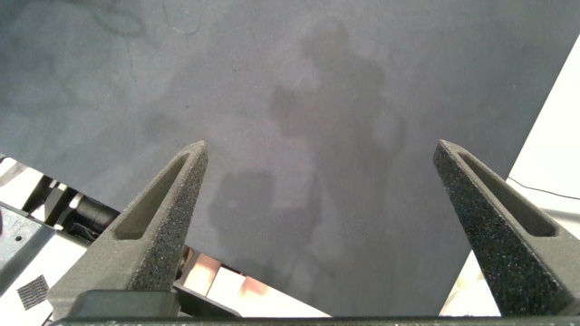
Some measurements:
### How far is pixel 53,295 from me, looking through this camera?
[a] 64 mm
[b] 37 mm
a

### Determine whether pixel 102,243 is positioned farther from the camera than pixel 428,220.
[a] No
[b] Yes
a

### How far into the scene is pixel 319,206, counting from the camera?
[a] 1389 mm
[b] 2711 mm
[c] 365 mm
[d] 712 mm
c

### What's the front-to-back distance from pixel 142,254 to pixel 17,65, relative to the camera?
[a] 360 mm
[b] 245 mm
b

### Q: distance between pixel 53,295 and pixel 102,243?
[a] 15 mm
[b] 27 mm
a

### How long would a straight line from pixel 17,65 to pixel 35,240 be?
[a] 451 mm
[b] 210 mm
[c] 308 mm
[d] 660 mm
b

### Find the distance between pixel 35,240 and the camera.
[a] 790 mm
[b] 367 mm
b

### Pixel 319,206 is how far from pixel 142,254?
[a] 149 mm
[b] 302 mm
b

